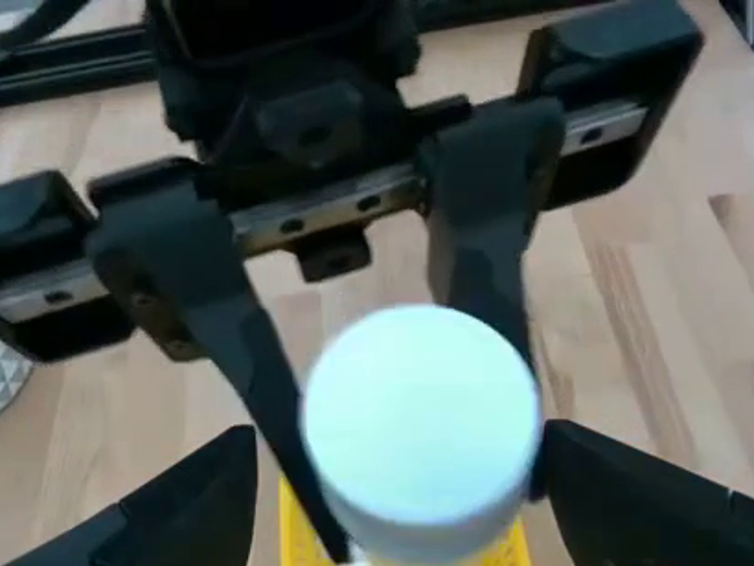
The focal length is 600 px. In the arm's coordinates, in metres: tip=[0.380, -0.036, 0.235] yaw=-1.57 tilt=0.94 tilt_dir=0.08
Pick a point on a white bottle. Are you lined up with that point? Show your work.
White bottle: at (420, 416)
Going straight down, the gripper lands at: (396, 441)
Gap right in the image ≈ 0.005 m
Gap up in the image ≈ -0.005 m (measured parallel to the ground, though from here the point appears above the landing spot)
Image right, in the arm's axes = (cos(yaw), sin(yaw)) = (cos(-1.57), sin(-1.57)) = (0.001, -1.000)
Image up, in the arm's axes = (-sin(yaw), cos(yaw)) = (1.000, 0.001)
Move = gap right · image right + gap up · image up = 0.005 · (0.001, -1.000) + (-0.005) · (1.000, 0.001) = (-0.005, -0.005) m
Target = tip + move = (0.380, -0.036) + (-0.005, -0.005) = (0.375, -0.041) m
Distance to move = √((-0.005)² + (-0.005)²) = 0.007 m
Lined up (within 0.02 m)? 0.007 < 0.02, so yes
